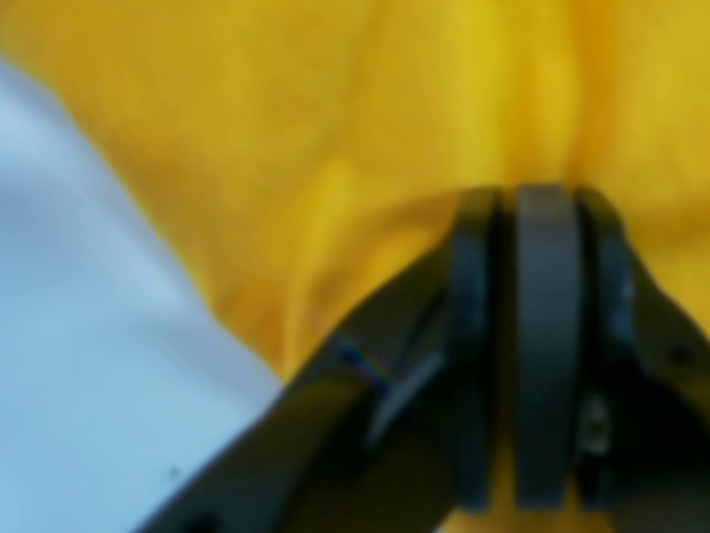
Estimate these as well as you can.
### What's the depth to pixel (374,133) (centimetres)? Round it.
12 cm

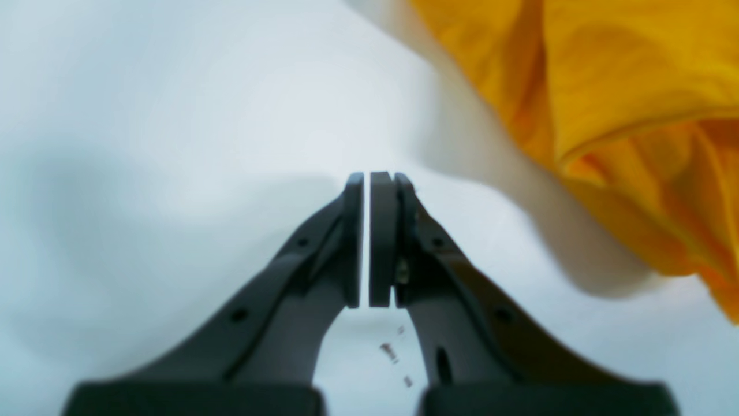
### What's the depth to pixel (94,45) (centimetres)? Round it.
14 cm

